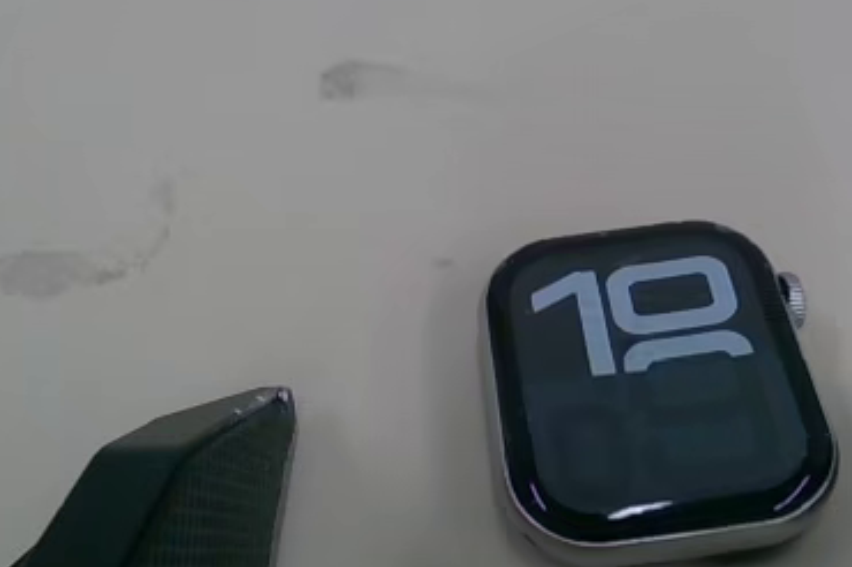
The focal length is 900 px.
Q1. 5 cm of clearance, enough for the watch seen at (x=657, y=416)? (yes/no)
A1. Yes

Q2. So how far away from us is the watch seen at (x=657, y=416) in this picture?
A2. About 8.9 cm

